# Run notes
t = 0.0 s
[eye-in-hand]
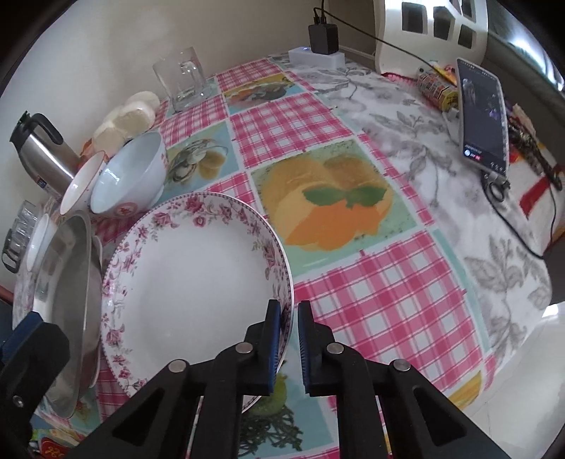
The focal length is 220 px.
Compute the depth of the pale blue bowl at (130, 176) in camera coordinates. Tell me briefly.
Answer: Depth: 207mm.
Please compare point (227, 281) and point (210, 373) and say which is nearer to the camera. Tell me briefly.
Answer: Point (210, 373) is the nearer one.
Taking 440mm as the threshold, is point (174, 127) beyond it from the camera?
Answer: No.
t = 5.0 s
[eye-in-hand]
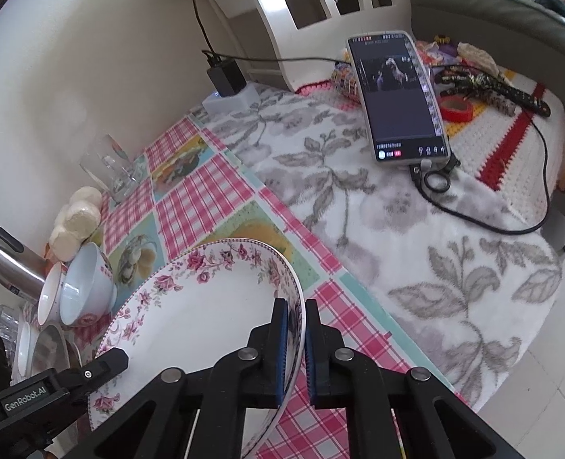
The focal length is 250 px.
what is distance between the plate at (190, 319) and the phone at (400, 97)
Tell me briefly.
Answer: ~272mm
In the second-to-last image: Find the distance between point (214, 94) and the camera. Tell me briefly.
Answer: About 317mm from the camera.
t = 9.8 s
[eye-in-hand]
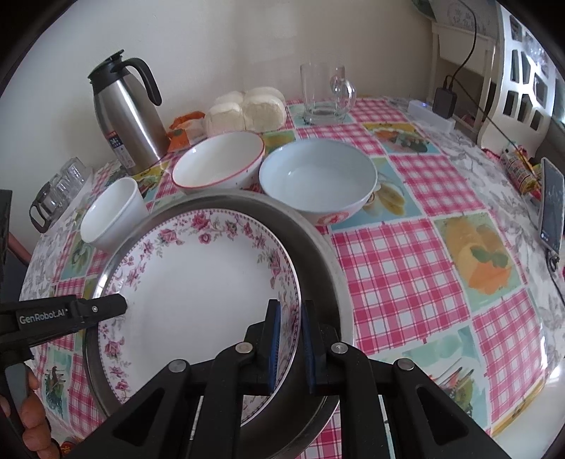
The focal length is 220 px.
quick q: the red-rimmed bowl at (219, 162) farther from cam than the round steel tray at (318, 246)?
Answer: Yes.
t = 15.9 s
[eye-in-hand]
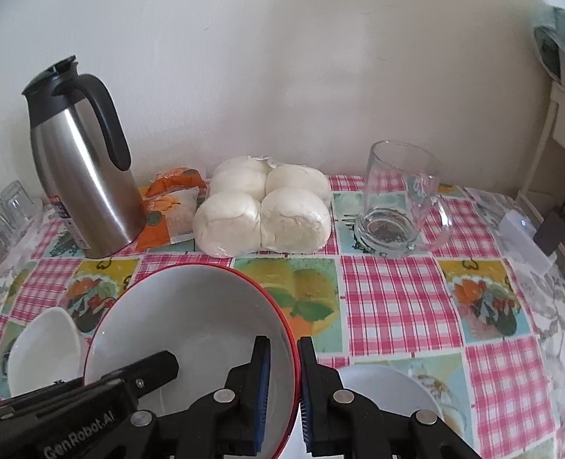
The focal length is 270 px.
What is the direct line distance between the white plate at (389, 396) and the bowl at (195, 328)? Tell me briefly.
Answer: Around 141mm, point to point.
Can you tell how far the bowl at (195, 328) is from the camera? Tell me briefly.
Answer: That's 153mm.
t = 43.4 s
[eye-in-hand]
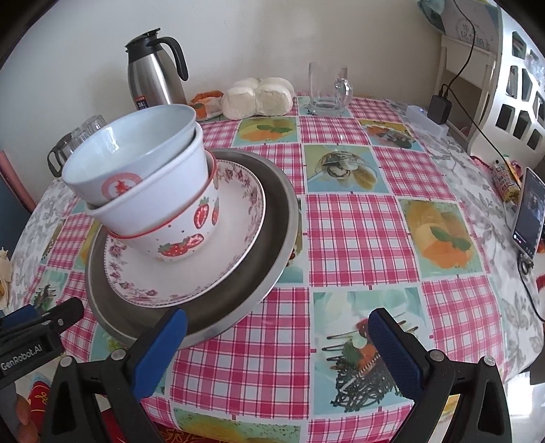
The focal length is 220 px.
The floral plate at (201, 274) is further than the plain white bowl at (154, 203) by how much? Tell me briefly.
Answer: Something like 49mm.
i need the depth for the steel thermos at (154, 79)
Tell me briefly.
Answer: It's roughly 366mm from the lens.
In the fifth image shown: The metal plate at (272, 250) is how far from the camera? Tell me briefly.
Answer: Estimated at 162mm.
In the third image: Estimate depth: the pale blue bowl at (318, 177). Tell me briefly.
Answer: Depth: 228mm.
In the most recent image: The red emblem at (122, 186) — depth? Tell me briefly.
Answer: It's about 105mm away.
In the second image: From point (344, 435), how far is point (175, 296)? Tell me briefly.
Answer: I get 170mm.
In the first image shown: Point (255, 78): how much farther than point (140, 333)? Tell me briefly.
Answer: Point (255, 78) is 163mm farther back.
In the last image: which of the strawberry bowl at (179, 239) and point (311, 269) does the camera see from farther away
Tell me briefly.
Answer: Point (311, 269), by depth.
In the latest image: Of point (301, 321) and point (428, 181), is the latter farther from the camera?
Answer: Yes.
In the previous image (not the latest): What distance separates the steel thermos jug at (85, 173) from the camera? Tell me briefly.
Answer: Somewhere near 262mm.
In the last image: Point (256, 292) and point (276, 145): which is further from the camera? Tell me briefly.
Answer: Farther: point (276, 145)
